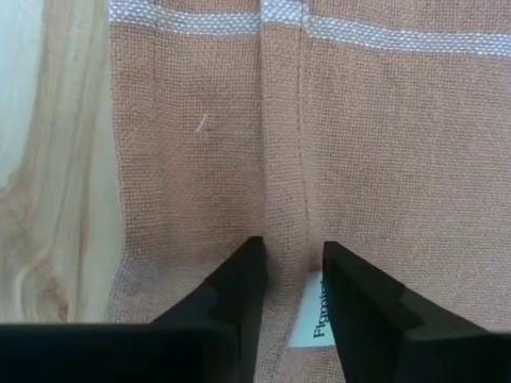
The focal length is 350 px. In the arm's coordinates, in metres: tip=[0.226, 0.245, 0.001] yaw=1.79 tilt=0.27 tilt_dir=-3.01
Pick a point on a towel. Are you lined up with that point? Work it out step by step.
Towel: at (295, 228)
Spot straight below the gripper: (294, 251)
Error right in the image ≈ 0.001 m
Error up in the image ≈ 0.008 m
Image right, in the arm's axes = (cos(yaw), sin(yaw)) = (cos(1.79), sin(1.79)) = (-0.217, 0.976)
Image up, in the arm's axes = (-sin(yaw), cos(yaw)) = (-0.976, -0.217)
Move = error right * image right + error up * image up = 0.001 * (-0.217, 0.976) + 0.008 * (-0.976, -0.217) = (-0.008, -0.001) m
New position = tip + move = (0.226, 0.245) + (-0.008, -0.001) = (0.218, 0.244) m
Length of the move = sqrt((-0.008)^2 + (-0.001)^2) = 0.008 m
Lined up (within 0.02 m)? 0.008 < 0.02, so yes
